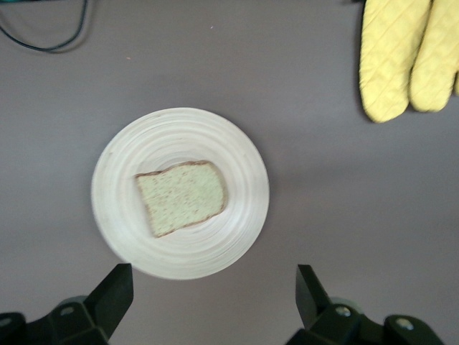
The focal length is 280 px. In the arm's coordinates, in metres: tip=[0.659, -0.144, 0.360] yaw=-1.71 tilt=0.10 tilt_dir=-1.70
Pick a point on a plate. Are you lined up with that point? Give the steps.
Plate: at (166, 138)
Where the gripper would land: (207, 195)
Offset right in the picture: about -0.067 m
Offset up in the picture: about 0.101 m
Picture right, in the arm's axes = (cos(yaw), sin(yaw)) = (cos(-1.71), sin(-1.71)) = (-0.139, -0.990)
Picture up, in the arm's axes = (-sin(yaw), cos(yaw)) = (0.990, -0.139)
Move = offset right * picture right + offset up * picture up = -0.067 * (-0.139, -0.990) + 0.101 * (0.990, -0.139) = (0.109, 0.052) m
New position = tip + move = (0.659, -0.144) + (0.109, 0.052) = (0.768, -0.092) m
Length of the move = sqrt(0.109^2 + 0.052^2) = 0.121 m
Lined up (within 0.02 m)? 0.121 >= 0.02, so no
